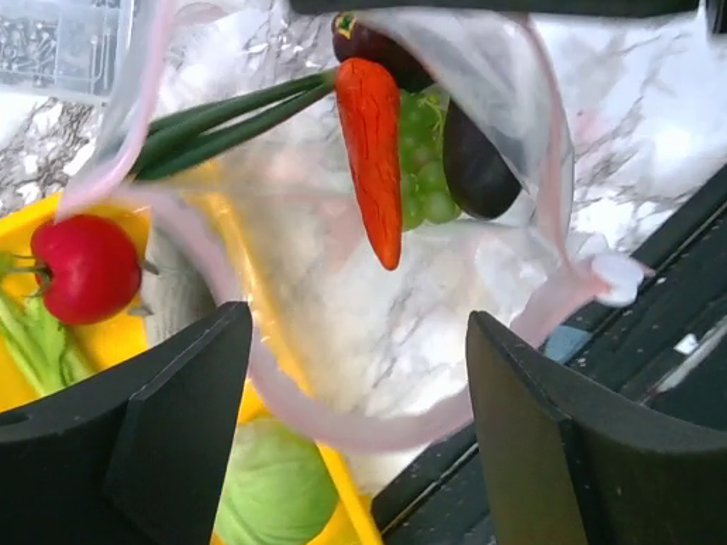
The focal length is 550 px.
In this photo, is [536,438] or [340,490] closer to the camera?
[536,438]

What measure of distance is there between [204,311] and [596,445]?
0.398m

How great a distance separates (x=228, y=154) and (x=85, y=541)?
40.3 cm

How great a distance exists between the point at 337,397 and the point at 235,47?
295 mm

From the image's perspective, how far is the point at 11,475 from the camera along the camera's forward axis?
5.6 centimetres

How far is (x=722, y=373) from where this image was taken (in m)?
0.427

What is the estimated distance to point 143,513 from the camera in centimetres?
8.7

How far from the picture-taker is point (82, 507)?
0.070 metres

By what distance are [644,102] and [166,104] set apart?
1.241 feet

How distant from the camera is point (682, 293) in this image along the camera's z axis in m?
0.425

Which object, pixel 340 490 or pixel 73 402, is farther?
pixel 340 490

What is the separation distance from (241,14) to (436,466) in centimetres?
39.9

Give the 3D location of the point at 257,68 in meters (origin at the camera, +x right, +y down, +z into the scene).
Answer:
(-0.085, -0.163, 0.437)

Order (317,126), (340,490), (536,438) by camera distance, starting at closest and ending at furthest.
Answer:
1. (536,438)
2. (340,490)
3. (317,126)

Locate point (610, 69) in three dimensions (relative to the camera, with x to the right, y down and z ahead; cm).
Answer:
(19.1, -15.6, 41.3)

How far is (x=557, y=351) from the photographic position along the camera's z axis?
1.450 feet

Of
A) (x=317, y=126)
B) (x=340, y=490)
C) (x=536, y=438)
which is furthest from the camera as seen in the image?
(x=317, y=126)

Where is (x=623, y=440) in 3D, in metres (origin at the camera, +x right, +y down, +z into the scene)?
(0.030, 0.019, 0.064)

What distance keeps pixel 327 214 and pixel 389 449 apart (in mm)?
199

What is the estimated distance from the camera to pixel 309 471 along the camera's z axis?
0.395m

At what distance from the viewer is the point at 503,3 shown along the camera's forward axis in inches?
3.86

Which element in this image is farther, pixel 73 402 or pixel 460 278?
pixel 460 278

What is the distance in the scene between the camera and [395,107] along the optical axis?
0.307m
